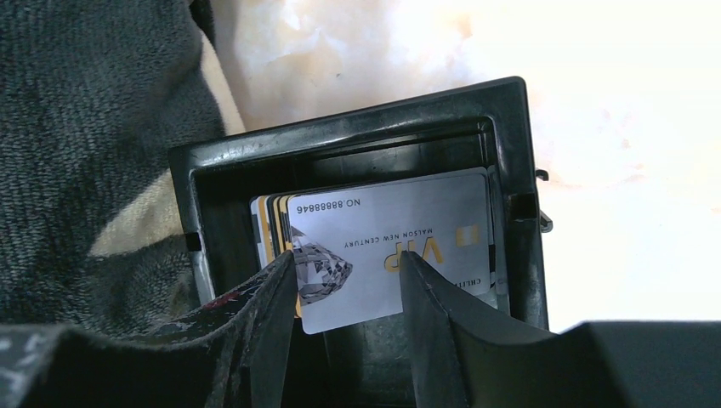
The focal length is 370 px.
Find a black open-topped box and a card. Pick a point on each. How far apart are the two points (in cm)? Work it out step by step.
Black open-topped box: at (457, 129), depth ~ 12.4 cm
Card: at (356, 224), depth ~ 13.6 cm
Offset in the image plane ~ 4.7 cm
Depth offset = 13.6 - 12.4 = 1.2 cm
Straight-line distance = sqrt(offset in the image plane**2 + depth offset**2) = sqrt(4.7**2 + 1.2**2) = 4.9 cm
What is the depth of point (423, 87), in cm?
17.7
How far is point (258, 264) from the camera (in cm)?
14.8
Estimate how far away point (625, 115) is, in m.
0.155
